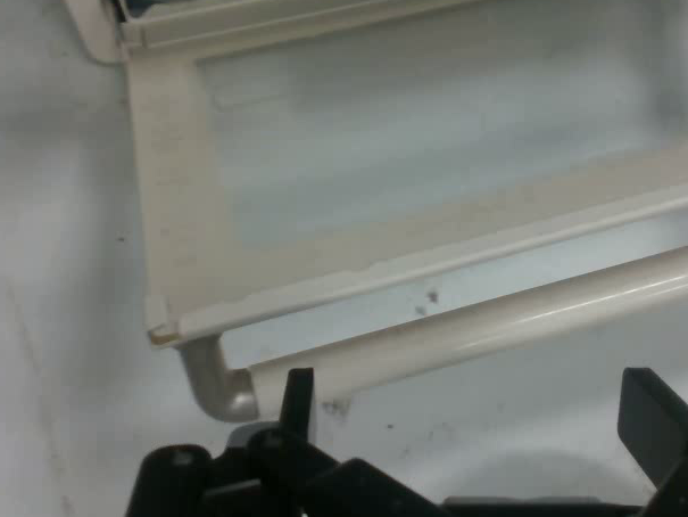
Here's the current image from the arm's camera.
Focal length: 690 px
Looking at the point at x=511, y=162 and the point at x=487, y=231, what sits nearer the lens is the point at x=487, y=231.
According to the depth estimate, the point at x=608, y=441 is thirty-nine centimetres from the camera.
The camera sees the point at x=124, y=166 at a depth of forty-four centimetres.
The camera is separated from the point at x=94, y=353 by forty centimetres.
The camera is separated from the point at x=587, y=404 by forty centimetres.
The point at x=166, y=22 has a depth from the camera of forty-one centimetres.
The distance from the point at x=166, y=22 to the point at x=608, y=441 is thirty-five centimetres.
